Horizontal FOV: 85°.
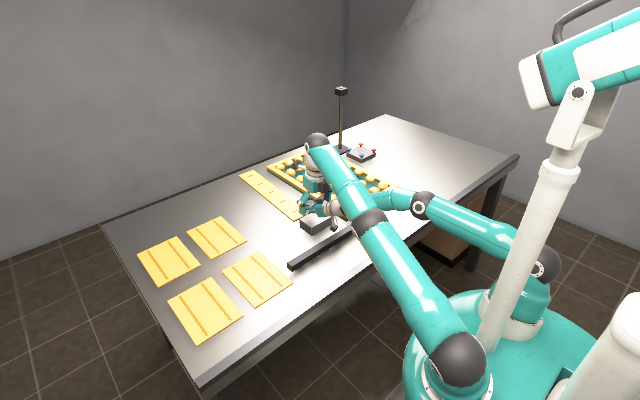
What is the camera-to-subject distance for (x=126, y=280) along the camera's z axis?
2.368m

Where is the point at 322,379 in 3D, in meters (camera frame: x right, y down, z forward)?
(0.013, 0.924, 1.790)

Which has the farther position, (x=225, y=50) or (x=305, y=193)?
(x=225, y=50)

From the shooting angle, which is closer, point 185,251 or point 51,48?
point 185,251

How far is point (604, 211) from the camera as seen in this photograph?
260.2cm

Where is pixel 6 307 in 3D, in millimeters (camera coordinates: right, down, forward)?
(-1979, 679, 2196)

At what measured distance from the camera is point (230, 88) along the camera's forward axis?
10.428 ft

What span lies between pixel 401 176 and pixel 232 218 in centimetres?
87.4

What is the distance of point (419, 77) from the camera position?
3.328m

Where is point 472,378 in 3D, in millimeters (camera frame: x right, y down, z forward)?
(289, 338, 658)

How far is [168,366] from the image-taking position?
186.0cm

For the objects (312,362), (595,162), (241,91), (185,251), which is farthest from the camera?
(241,91)

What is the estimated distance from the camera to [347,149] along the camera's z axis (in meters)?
1.954

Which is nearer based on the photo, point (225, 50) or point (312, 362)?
point (312, 362)

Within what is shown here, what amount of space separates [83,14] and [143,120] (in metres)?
0.785

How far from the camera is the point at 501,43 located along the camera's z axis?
2.684 m

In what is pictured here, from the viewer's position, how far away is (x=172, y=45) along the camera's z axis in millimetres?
2704

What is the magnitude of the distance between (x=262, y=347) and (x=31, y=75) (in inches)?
94.80

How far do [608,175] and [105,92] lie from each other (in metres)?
3.685

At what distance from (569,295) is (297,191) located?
1887mm

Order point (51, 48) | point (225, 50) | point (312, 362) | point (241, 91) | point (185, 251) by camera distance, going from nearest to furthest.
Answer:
point (185, 251) → point (312, 362) → point (51, 48) → point (225, 50) → point (241, 91)

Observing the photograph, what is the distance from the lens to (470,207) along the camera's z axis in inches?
86.30

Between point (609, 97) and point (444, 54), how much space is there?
9.226 ft
